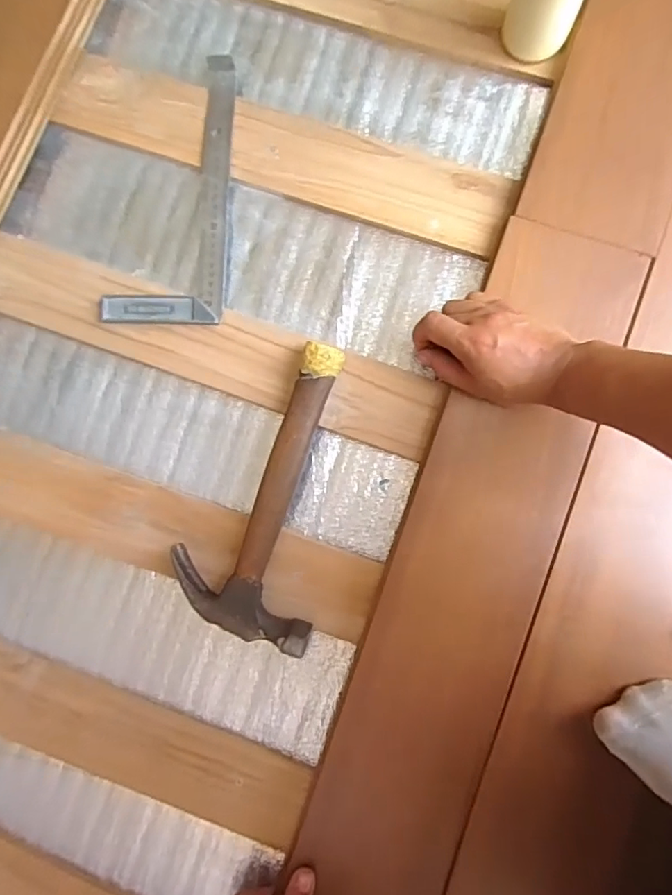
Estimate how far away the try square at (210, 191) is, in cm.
52.9
